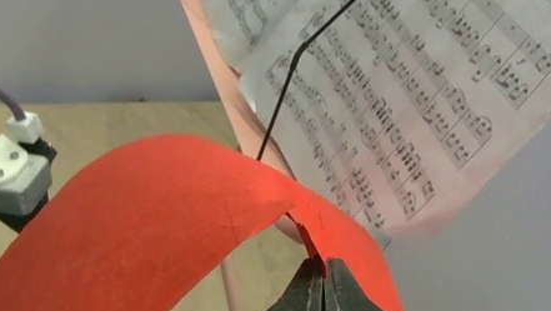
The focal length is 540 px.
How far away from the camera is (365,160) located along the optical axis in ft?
1.08

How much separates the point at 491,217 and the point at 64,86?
78.6 cm

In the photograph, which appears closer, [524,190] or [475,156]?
[475,156]

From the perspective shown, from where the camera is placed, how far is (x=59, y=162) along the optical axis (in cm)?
92.4

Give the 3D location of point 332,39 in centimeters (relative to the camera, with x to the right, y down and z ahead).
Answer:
(4.1, -8.1, 37.2)

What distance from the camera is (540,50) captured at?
0.24 metres

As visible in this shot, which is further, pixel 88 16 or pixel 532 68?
pixel 88 16

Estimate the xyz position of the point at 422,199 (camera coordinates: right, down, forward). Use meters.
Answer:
(0.080, 0.023, 0.286)

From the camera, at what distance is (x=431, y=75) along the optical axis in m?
0.29

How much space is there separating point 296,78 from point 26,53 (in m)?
0.71

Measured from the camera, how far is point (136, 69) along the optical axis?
42.96 inches

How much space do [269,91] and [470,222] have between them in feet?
1.76

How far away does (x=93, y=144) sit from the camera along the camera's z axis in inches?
38.69

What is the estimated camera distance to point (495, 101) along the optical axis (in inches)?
10.14

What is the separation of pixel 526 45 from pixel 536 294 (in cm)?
61.0

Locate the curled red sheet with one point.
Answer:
(129, 229)

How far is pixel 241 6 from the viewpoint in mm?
481

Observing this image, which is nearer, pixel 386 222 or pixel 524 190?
pixel 386 222
